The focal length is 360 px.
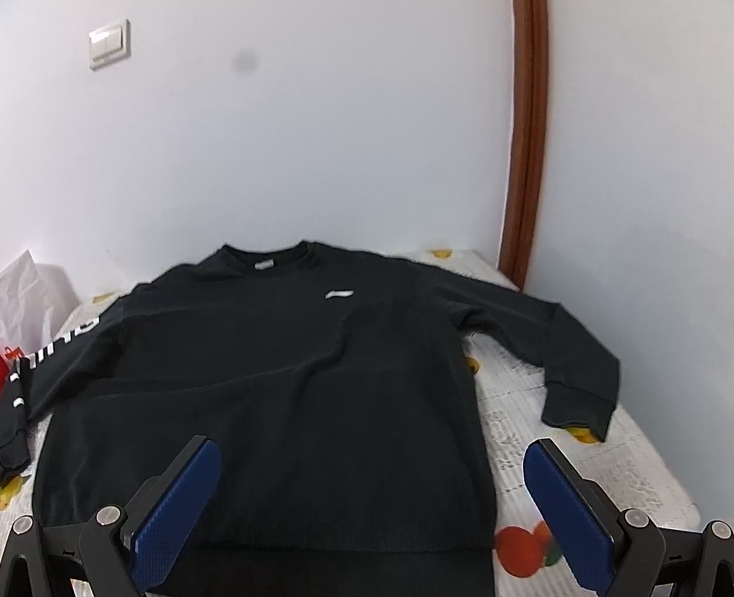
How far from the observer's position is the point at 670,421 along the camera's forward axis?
1.212 feet

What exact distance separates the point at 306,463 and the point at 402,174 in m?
0.559

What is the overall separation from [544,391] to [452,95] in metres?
0.564

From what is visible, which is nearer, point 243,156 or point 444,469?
point 444,469

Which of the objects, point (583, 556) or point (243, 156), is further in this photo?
point (243, 156)

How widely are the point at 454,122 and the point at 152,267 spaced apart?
2.215 feet

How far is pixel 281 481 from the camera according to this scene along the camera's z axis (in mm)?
282

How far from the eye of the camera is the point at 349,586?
205 millimetres

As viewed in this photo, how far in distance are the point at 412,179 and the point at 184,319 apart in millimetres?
492

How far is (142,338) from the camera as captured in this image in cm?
47.0

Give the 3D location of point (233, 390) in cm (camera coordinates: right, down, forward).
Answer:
(-15.1, 10.1, 37.1)

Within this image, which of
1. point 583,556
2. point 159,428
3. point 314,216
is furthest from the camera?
point 314,216

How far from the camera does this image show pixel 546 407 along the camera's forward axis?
0.360 meters

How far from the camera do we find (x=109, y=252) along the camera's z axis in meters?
0.593

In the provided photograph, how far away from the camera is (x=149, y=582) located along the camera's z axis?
0.160 feet

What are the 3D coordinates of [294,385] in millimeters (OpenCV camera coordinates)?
(-80, 94, 377)

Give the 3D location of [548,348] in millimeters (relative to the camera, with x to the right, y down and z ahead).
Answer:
(250, 63, 439)

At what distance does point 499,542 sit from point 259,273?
0.570m

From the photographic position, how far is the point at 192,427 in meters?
0.327

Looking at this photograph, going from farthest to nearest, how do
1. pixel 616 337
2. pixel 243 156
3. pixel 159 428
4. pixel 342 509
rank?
pixel 243 156 → pixel 616 337 → pixel 159 428 → pixel 342 509

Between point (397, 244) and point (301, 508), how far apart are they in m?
0.575

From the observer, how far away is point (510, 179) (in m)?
0.705

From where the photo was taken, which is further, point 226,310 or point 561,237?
point 561,237
